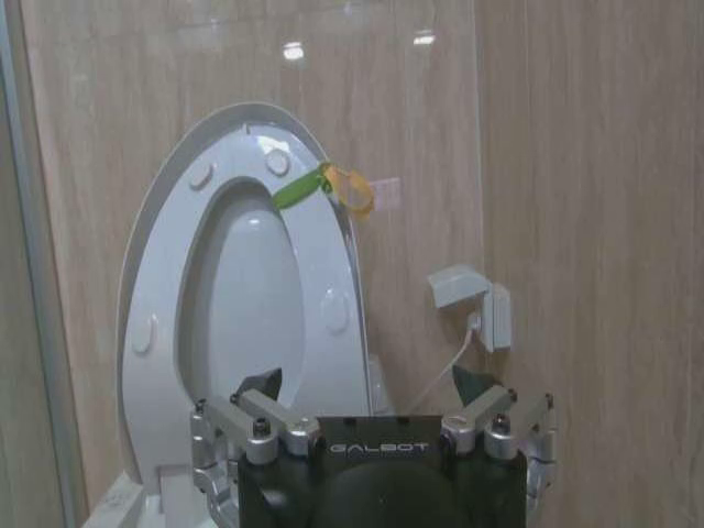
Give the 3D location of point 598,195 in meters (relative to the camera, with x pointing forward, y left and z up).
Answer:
(0.468, -0.321, 0.072)

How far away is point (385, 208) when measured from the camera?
823 millimetres

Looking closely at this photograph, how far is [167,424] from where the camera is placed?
52.8 cm

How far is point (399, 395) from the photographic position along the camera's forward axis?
823 millimetres

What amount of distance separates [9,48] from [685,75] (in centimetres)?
124.3

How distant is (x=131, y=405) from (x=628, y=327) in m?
0.67

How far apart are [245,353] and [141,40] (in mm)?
669

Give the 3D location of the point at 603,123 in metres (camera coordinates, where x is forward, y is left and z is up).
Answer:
(0.455, -0.318, 0.139)

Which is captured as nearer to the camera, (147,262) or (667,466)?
(667,466)

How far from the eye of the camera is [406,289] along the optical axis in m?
0.82

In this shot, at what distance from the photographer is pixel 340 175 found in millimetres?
541

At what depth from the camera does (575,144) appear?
1.696 feet

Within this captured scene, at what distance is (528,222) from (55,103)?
1.11m

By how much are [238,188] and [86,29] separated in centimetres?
62.2

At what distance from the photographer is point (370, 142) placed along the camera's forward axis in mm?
824

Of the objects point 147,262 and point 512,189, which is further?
point 512,189

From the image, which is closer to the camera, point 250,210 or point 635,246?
point 635,246

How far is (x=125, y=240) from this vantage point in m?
0.87

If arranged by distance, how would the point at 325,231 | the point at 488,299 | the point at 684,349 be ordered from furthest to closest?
the point at 488,299
the point at 325,231
the point at 684,349

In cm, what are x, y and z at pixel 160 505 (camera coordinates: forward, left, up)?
(55.2, 30.7, -27.8)

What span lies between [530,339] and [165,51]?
94.7cm

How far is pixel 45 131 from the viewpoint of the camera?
0.87 meters

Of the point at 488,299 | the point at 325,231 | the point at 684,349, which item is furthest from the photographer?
the point at 488,299
